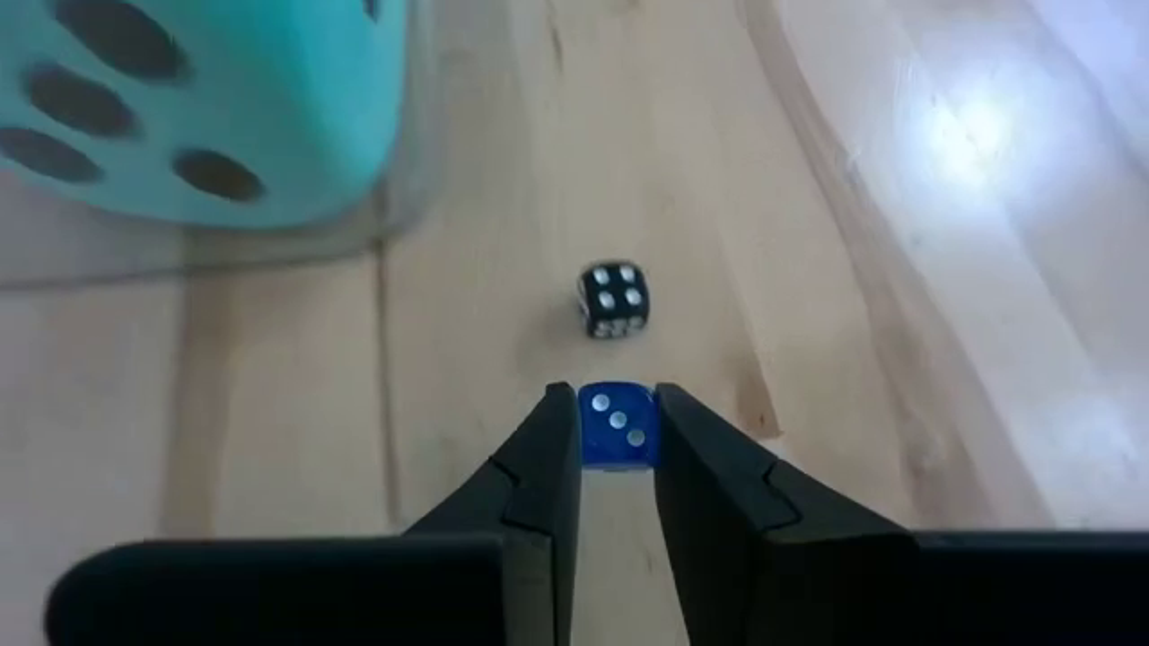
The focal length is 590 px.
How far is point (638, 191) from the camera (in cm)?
15.7
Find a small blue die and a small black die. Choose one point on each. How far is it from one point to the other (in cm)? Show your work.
Small blue die: pixel (616, 402), depth ≈ 10.1 cm
Small black die: pixel (613, 280), depth ≈ 12.8 cm
Gap across the image ≈ 2.3 cm
Depth gap = 12.8 − 10.1 = 2.7 cm
Total distance = √(gap across the image² + depth gap²) = √(2.3² + 2.7²) = 3.5 cm
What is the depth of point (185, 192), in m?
0.121
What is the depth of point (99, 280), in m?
0.132
